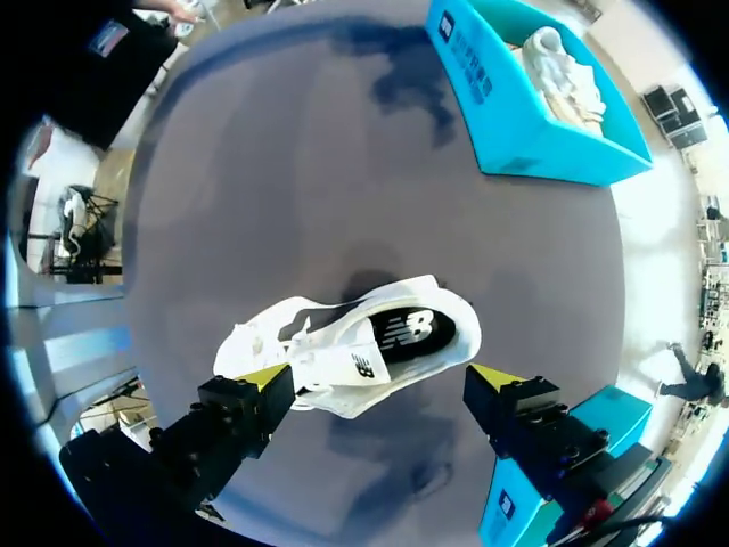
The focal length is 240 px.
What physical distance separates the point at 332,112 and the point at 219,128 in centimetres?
19.1

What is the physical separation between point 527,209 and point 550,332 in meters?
0.181

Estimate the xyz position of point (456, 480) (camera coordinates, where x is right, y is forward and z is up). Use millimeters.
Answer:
(126, 282, -335)

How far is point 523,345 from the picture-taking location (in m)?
0.280

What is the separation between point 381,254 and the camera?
0.271 meters

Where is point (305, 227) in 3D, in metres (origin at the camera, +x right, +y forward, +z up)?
(-0.088, 0.267, 0.062)

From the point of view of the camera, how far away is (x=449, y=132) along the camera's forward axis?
0.272 meters

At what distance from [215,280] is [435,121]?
365 millimetres

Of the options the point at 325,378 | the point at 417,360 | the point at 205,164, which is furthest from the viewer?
the point at 205,164

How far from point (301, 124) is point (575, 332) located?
0.514m

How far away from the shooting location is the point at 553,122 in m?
0.134

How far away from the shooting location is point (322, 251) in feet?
0.881

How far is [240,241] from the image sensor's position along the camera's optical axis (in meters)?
0.264

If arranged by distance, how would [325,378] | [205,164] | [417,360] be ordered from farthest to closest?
[205,164]
[417,360]
[325,378]

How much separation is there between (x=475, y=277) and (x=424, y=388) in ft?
0.495

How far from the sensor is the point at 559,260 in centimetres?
28.1

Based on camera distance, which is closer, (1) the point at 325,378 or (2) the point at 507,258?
(1) the point at 325,378

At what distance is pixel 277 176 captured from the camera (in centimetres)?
26.5

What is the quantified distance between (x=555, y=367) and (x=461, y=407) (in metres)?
0.167

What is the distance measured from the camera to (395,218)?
0.271m

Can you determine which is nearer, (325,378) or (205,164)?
(325,378)

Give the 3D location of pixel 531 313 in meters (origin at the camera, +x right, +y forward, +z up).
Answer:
(0.206, 0.280, -0.046)

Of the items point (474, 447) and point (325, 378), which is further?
point (474, 447)
